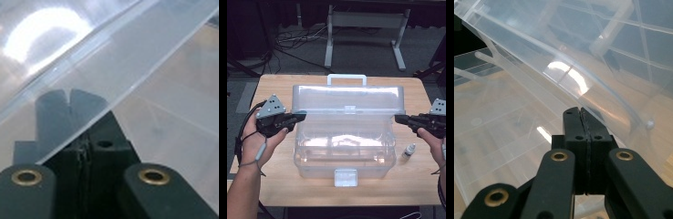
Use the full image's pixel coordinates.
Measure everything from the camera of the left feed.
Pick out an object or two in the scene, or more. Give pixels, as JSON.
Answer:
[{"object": "lid", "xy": [22, 35]}]

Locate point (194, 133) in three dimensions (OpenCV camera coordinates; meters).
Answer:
(0.091, 0.027, 0.420)

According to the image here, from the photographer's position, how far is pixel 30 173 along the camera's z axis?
0.078 meters

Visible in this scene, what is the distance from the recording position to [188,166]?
1.278 ft

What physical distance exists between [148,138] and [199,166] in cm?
5.9

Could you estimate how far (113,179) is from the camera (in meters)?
0.088

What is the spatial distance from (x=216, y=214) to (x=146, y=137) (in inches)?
13.23

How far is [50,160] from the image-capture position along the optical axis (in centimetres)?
8.8

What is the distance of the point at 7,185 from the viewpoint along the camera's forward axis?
0.073 metres

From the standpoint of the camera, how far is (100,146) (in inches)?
3.45

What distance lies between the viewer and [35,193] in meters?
0.071

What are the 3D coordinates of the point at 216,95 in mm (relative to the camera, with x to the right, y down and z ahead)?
(124, -16, 463)

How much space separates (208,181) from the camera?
38.2 cm

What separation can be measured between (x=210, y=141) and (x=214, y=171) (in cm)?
3.7

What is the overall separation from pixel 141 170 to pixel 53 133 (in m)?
0.026
